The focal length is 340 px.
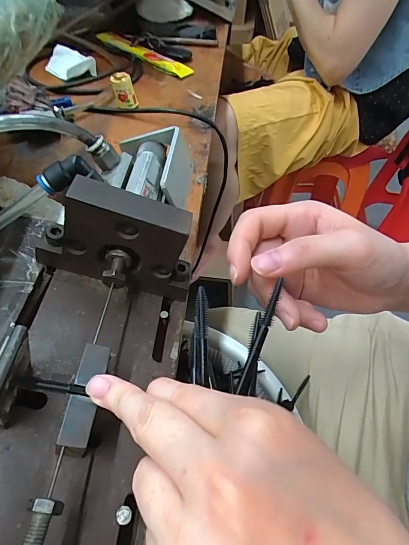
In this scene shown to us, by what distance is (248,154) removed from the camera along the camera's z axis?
27.36 inches

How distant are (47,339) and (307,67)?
2.502 ft

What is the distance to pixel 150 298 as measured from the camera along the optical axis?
249mm

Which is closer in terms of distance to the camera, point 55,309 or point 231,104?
point 55,309

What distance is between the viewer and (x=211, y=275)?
973 millimetres

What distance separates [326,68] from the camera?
2.168ft

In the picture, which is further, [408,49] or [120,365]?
[408,49]

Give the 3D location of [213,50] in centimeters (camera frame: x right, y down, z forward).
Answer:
(1.6, -39.5, 60.8)

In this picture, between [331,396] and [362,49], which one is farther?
[362,49]

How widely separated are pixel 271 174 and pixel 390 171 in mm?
630

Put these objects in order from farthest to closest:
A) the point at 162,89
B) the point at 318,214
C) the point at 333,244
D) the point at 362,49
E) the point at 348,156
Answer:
1. the point at 348,156
2. the point at 362,49
3. the point at 162,89
4. the point at 318,214
5. the point at 333,244

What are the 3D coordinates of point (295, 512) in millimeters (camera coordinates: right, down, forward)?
(25, 67, 95)

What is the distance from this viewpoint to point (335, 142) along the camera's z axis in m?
0.768

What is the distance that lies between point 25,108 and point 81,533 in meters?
0.416

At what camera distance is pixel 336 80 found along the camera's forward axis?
0.688 metres

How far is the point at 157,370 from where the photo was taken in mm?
220

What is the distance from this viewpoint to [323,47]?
0.653 m

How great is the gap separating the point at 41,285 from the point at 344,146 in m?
0.779

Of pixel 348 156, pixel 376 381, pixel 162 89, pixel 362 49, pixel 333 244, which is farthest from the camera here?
pixel 348 156

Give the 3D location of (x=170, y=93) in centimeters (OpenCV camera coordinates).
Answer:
(-5.0, -26.1, 49.8)

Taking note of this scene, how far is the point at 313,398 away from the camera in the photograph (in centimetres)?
38.6

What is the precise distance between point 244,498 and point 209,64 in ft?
2.011

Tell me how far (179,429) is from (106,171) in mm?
177
